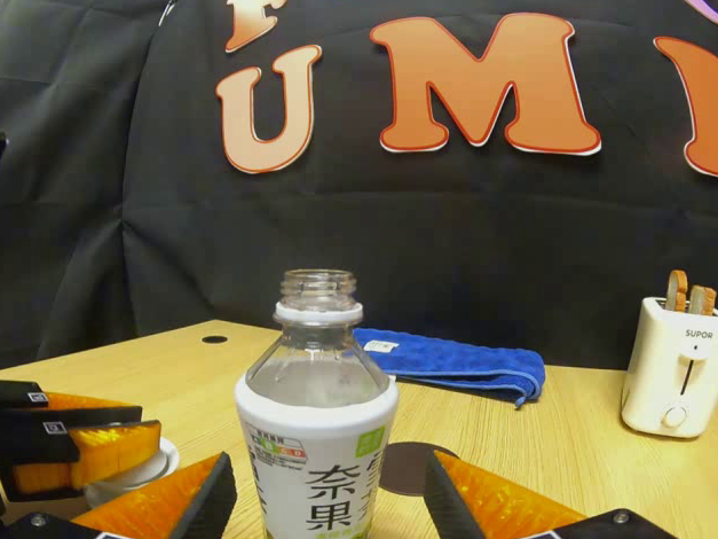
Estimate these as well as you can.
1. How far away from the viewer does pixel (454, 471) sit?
120 mm
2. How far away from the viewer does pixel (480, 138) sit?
505 mm
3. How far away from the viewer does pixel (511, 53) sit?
455 mm
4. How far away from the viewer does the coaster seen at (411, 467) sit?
301 mm
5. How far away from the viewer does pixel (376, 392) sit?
107 mm
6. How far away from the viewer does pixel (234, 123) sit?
703 mm
